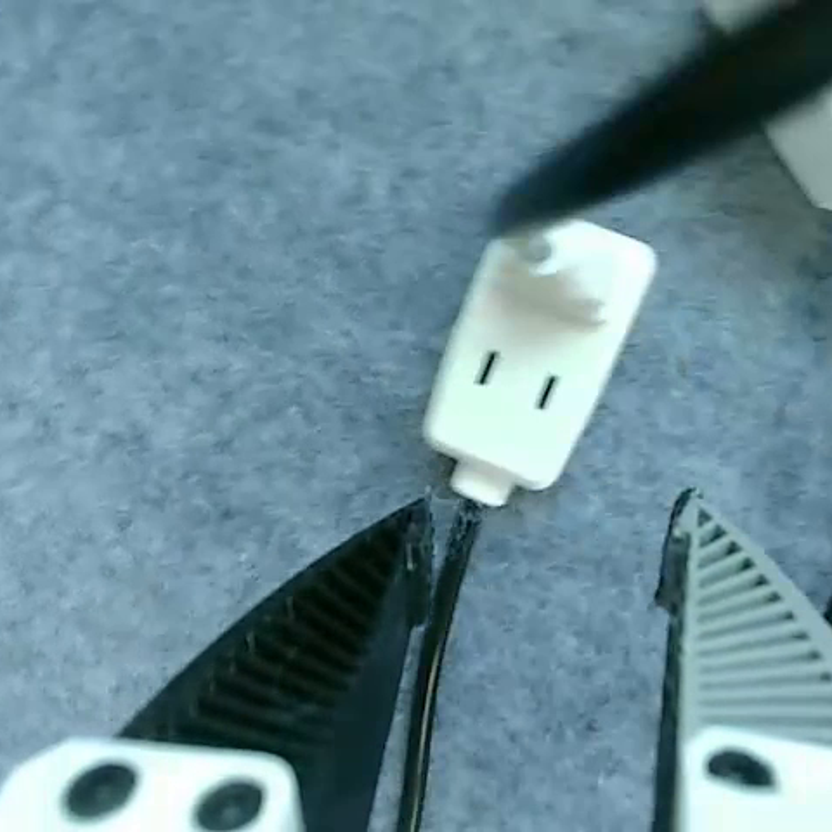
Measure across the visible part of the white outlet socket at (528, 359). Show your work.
Real size ≈ 2.9 cm
Endpoints: (453, 328), (602, 390)
Size in the image = √((602 - 453)² + (390 - 328)²) = 161 px
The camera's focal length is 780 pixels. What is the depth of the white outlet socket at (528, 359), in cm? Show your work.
Distance = focal length × real size / size in the image = 780 × 2.9 / 161 = 14.0 cm
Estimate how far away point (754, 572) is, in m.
0.108
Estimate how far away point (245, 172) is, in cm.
16.7
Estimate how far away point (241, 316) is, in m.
0.170
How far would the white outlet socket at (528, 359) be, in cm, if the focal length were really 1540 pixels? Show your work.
Distance = focal length × real size / size in the image = 1540 × 2.9 / 161 = 27.7 cm
